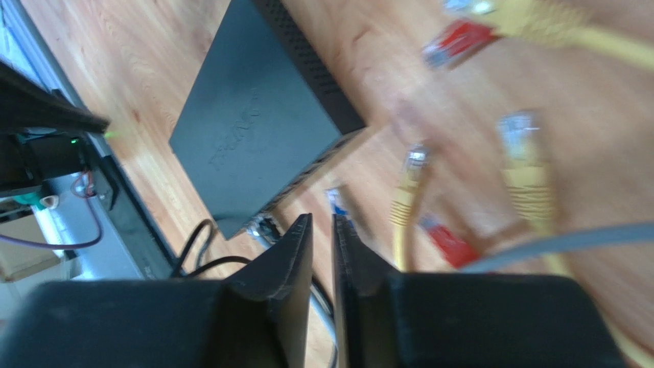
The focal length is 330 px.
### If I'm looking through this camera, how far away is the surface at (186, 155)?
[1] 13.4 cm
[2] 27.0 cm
2

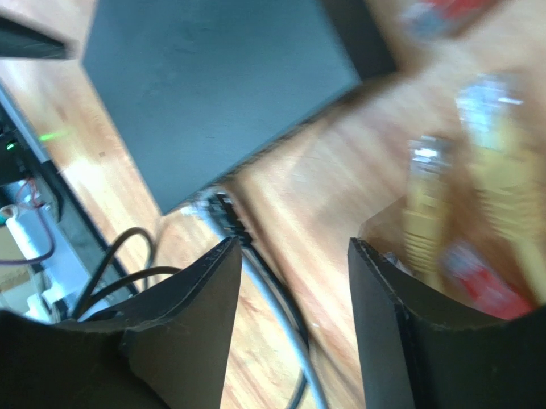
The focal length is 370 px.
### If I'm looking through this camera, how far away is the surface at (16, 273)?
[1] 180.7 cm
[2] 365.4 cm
2

